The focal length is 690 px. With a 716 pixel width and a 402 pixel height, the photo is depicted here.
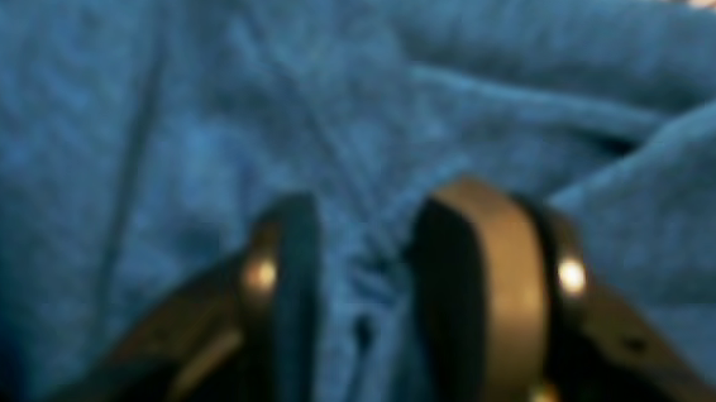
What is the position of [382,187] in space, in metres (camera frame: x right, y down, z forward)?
(0.004, -0.002, 0.109)

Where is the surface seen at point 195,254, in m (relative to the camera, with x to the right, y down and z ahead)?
(-0.024, 0.008, 0.103)

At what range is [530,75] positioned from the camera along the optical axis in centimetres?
13.3

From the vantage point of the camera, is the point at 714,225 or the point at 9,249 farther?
the point at 714,225

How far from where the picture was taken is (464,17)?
131mm

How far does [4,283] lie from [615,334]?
79 mm

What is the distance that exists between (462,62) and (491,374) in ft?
0.217

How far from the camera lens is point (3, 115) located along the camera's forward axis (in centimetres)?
9.6

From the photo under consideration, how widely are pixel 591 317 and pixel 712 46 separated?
86 millimetres

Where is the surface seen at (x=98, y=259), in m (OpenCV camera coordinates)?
(-0.036, 0.008, 0.096)

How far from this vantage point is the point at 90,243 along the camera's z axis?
0.314 ft

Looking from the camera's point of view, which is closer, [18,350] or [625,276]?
[18,350]

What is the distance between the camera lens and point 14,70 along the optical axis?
3.86 inches

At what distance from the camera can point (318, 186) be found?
10.8cm

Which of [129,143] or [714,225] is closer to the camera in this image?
[129,143]

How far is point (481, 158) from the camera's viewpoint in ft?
0.424

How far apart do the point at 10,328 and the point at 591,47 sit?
4.38 inches

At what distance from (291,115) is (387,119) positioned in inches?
0.59

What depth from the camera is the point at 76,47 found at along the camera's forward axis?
9.9 centimetres

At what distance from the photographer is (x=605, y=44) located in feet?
0.446

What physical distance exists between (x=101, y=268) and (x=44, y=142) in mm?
18
